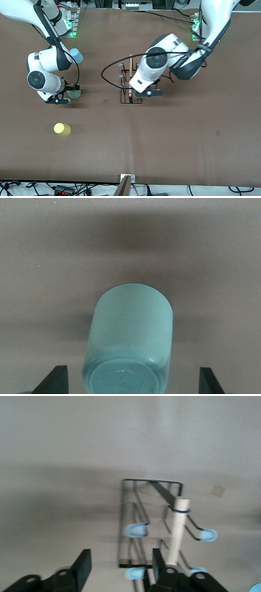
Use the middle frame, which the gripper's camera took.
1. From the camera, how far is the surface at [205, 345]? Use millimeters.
The depth is 224 mm.
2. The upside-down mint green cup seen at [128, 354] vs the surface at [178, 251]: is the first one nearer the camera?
yep
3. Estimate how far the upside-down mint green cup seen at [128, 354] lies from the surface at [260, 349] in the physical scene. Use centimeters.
Around 16.5 cm.
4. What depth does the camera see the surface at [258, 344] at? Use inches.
The depth is 8.6 in.
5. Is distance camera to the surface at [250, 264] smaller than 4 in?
nope
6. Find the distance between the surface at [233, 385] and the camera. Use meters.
0.243 m from the camera.
